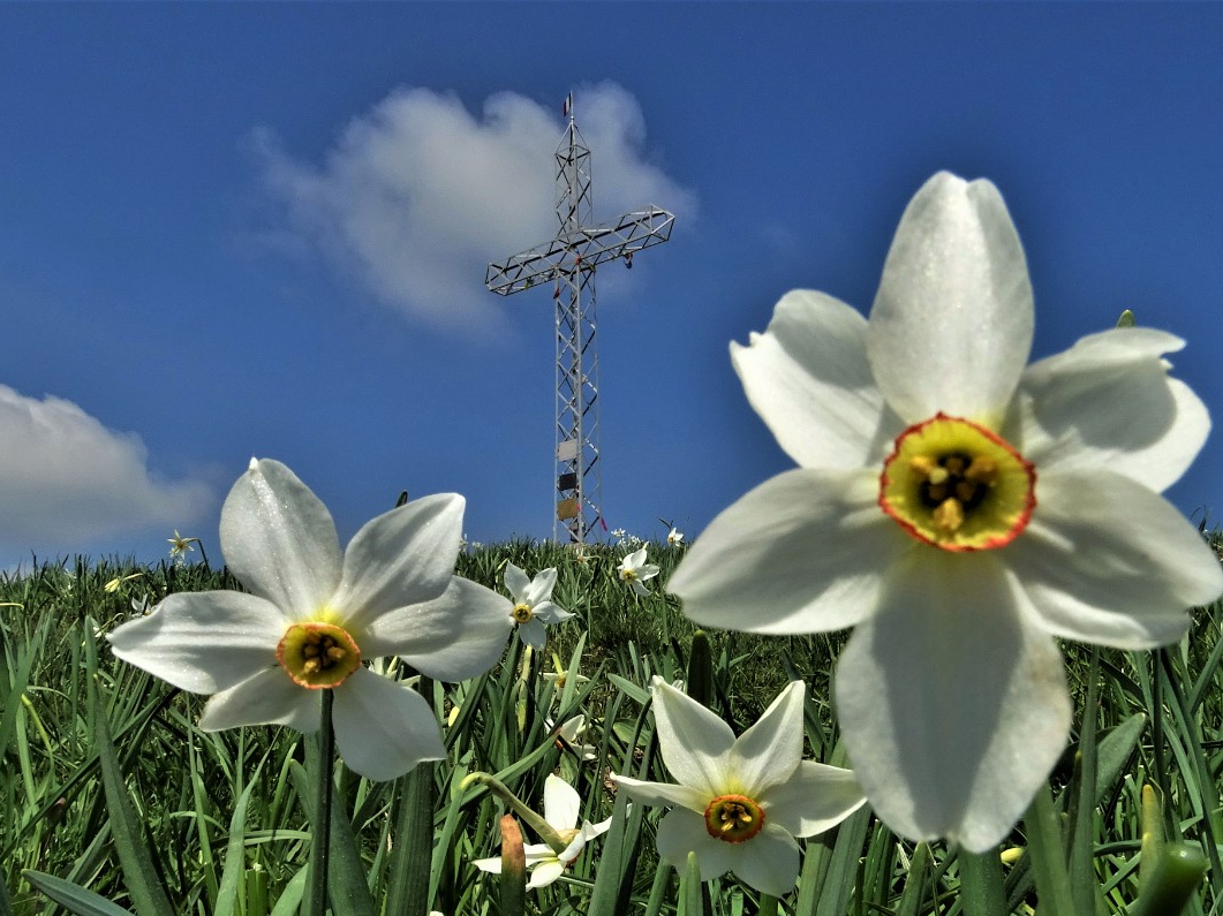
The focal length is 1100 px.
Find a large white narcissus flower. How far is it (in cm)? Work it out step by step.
Pixel: (956, 514)
Edge pixels: (956, 180), (960, 842)
Size in pixels = sqrt((960 - 956)^2 + (842 - 180)^2) = 662 px
True size ≈ 6.1 cm
Distance = focal length * true size / size in pixels = 1100 * 6.1 / 662 = 10.1 cm
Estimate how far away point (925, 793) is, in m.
0.095
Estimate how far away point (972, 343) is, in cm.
10.2
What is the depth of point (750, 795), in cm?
16.6
